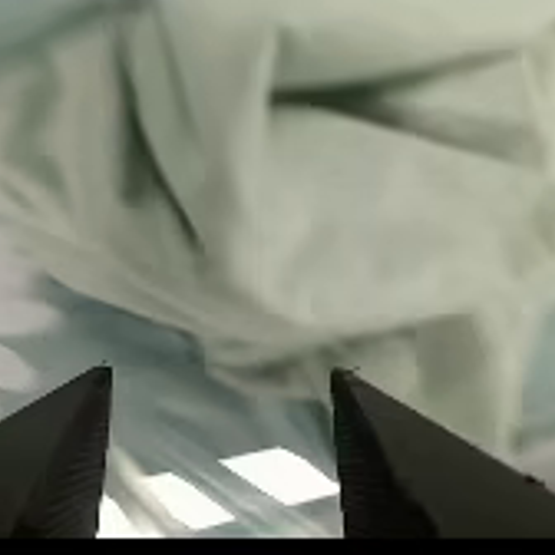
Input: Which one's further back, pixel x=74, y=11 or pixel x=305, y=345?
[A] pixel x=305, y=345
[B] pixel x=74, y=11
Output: A
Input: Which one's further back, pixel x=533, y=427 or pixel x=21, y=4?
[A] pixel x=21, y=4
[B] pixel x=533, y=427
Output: B
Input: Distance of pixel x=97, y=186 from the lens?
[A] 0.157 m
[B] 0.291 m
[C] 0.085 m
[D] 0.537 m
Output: B
